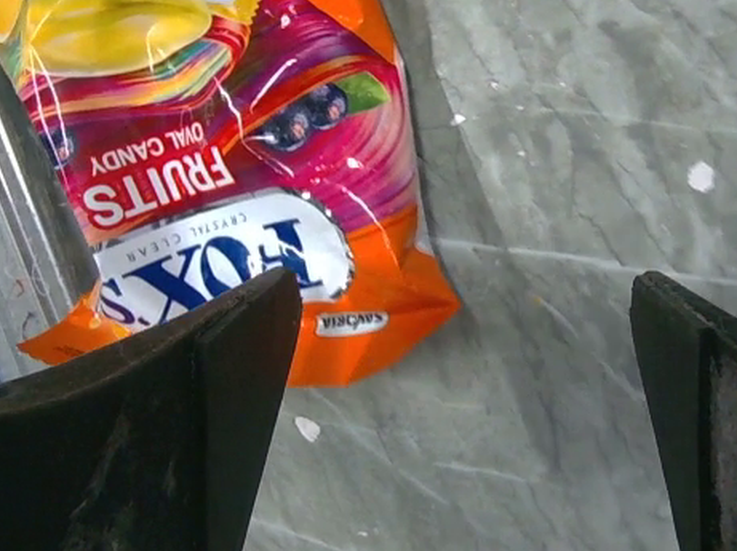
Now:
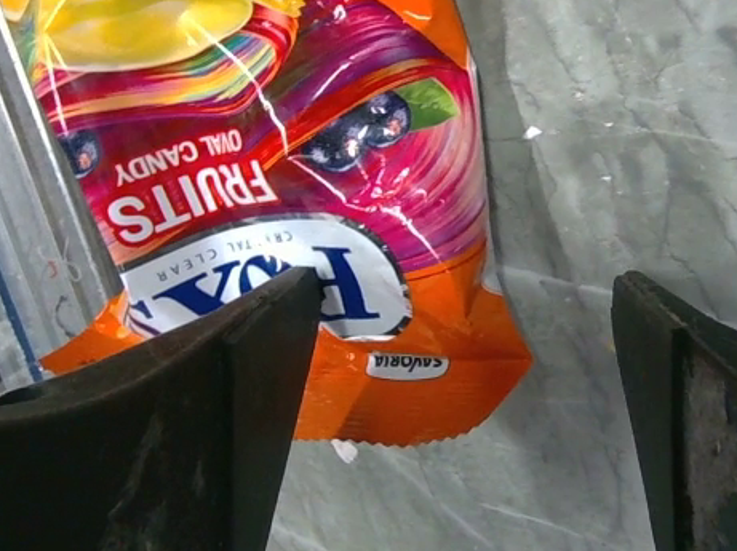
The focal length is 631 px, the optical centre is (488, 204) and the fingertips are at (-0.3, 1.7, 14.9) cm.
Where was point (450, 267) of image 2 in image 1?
[385, 226]
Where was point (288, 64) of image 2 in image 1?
[242, 63]
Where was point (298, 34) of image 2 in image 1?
[250, 38]
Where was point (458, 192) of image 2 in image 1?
[389, 163]
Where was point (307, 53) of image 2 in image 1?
[258, 53]
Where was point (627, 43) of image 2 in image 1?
[530, 39]
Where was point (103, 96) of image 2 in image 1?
[80, 98]
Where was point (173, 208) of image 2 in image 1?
[141, 196]
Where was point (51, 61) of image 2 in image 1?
[35, 68]
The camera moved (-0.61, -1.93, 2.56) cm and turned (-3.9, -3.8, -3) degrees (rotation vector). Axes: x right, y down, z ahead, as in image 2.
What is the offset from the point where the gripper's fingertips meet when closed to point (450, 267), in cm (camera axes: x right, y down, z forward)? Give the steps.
In image 1: (385, 226)
Lens distortion: small
Without the rotation = (385, 226) rotated by (3.9, 3.8, 3) degrees = (428, 179)
Shift in y = 179 - 267 = -88 px
Pixels from centre = 179 - 204 = -25 px
Depth = (focal length × move down - pixels from centre × move ahead) / shift = (631 × (-1.93) - (-25) × 2.56) / (-88) = (-1217.83 - (-64)) / (-88) = -1153.83 / (-88) = 13.1 cm
Right of the camera = (x - centre x) × depth / focal length = (450 - 488) × 13.1 / 631 = -0.8 cm
Down from the camera = (y - centre y) × depth / focal length = (267 - 204) × 13.1 / 631 = 1.3 cm
Offset = (right, down, depth) - fingertips = (-0.8, 1.3, 13.1) - (-0.3, 1.7, 14.9) = (-0.5, -0.4, -1.8) cm
Would the fingertips close on that exact spot? maybe
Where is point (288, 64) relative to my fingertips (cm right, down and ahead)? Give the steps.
In image 1: (242, 63)
Lens distortion: small
Without the rotation = (242, 63) rotated by (3.9, 3.8, 3) degrees = (294, 9)
Shift in y = 9 - 64 = -55 px
Pixels from centre = 9 - 204 = -195 px
Depth = (focal length × move down - pixels from centre × move ahead) / shift = (631 × (-1.93) - (-195) × 2.56) / (-55) = (-1217.83 - (-499.2)) / (-55) = -718.63 / (-55) = 13.1 cm
Right of the camera = (x - centre x) × depth / focal length = (288 - 488) × 13.1 / 631 = -4.2 cm
Down from the camera = (y - centre y) × depth / focal length = (64 - 204) × 13.1 / 631 = -2.9 cm
Offset = (right, down, depth) - fingertips = (-4.2, -2.9, 13.1) - (-0.3, 1.7, 14.9) = (-3.9, -4.6, -1.8) cm
Would the fingertips close on that exact spot? no
